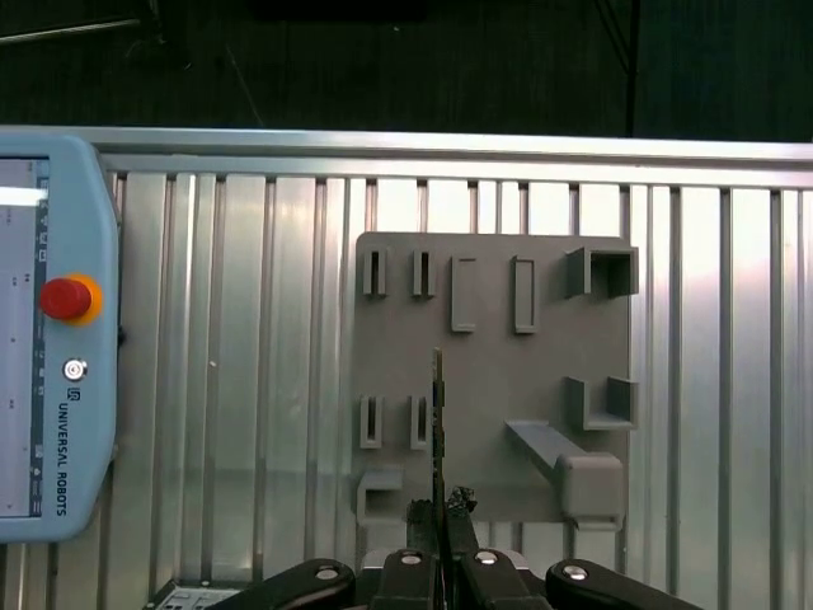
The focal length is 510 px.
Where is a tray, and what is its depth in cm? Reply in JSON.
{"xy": [496, 369], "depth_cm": 37.8}
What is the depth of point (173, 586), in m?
0.368
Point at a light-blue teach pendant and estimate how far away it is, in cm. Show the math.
Location: (51, 345)
Opposite edges: (59, 134), (59, 540)
Apparent size = 540 − 134 = 406 px
True size ≈ 29.0 cm
Distance from the camera = focal length × true size ÷ apparent size = 510 × 29.0 ÷ 406 = 36.4 cm
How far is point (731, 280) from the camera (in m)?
0.388
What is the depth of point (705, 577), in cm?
38.1
